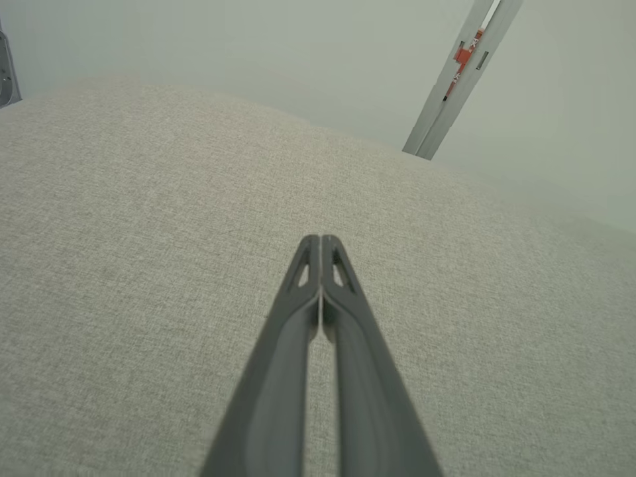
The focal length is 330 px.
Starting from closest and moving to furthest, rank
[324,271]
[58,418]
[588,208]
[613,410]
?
[324,271] < [58,418] < [613,410] < [588,208]

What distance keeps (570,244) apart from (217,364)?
402 mm

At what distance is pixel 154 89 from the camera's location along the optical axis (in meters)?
0.38

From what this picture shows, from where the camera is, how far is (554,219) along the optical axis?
41.3 cm

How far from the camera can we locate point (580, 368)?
0.23 m

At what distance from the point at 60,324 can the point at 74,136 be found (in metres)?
0.19

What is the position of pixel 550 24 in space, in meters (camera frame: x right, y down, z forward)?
(0.434, -0.399, 0.570)

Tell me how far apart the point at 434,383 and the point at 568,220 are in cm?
38.0

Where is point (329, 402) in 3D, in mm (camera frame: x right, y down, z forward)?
(6, 85, 168)

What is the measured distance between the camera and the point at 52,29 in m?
0.65

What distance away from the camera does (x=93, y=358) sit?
151 mm

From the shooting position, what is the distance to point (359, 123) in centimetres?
72.5

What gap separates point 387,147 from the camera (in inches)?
17.54

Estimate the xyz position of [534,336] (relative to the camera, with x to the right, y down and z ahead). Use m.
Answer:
(0.160, 0.072, 0.237)

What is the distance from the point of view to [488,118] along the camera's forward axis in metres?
0.69

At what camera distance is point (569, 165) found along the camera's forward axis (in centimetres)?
73.2

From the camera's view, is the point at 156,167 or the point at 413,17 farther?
the point at 413,17

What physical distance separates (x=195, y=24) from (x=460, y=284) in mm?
704

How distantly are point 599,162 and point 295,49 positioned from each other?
0.73 metres

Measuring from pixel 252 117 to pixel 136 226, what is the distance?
0.745 feet

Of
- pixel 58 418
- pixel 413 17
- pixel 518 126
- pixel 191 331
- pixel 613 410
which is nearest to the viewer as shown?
pixel 58 418

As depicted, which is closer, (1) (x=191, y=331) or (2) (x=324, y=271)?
(2) (x=324, y=271)

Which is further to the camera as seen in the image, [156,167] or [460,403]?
[156,167]
